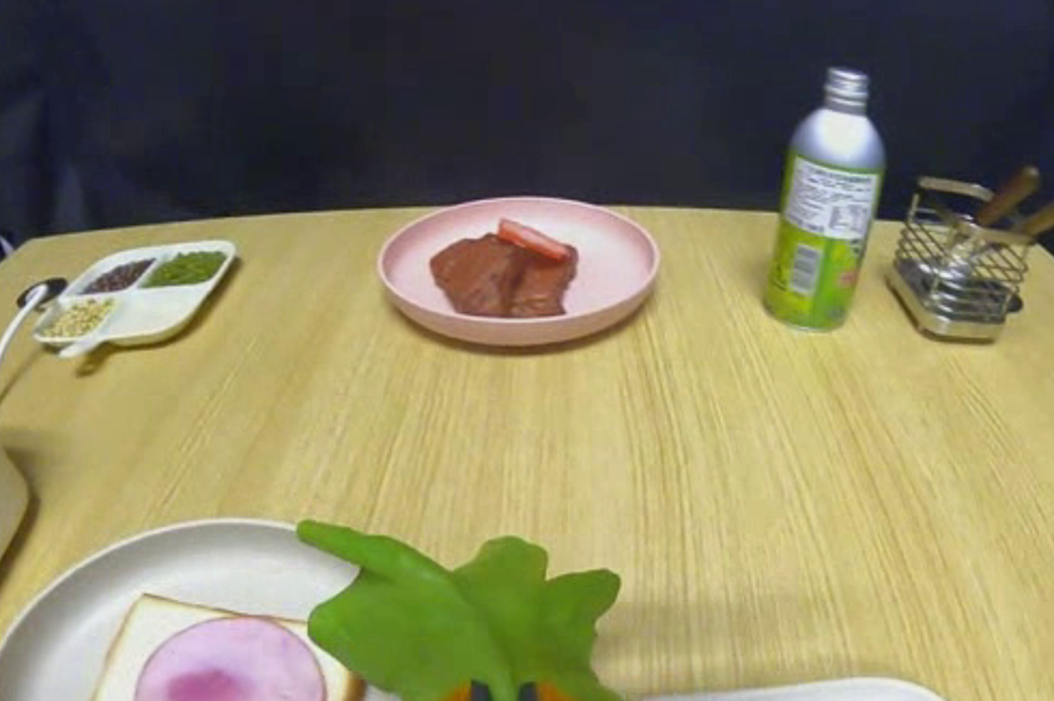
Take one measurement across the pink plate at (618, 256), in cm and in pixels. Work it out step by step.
True size ≈ 21.3 cm
Opposite edges: (379, 270), (657, 270)
Apparent size = 657 - 379 = 278 px
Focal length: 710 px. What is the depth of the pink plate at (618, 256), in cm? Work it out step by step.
Depth = focal length * true size / apparent size = 710 * 21.3 / 278 = 54.4 cm
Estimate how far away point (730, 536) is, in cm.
32.6
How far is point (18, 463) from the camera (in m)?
0.386
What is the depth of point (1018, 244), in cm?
38.6
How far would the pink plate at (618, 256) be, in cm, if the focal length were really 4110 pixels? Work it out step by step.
Depth = focal length * true size / apparent size = 4110 * 21.3 / 278 = 314.9 cm
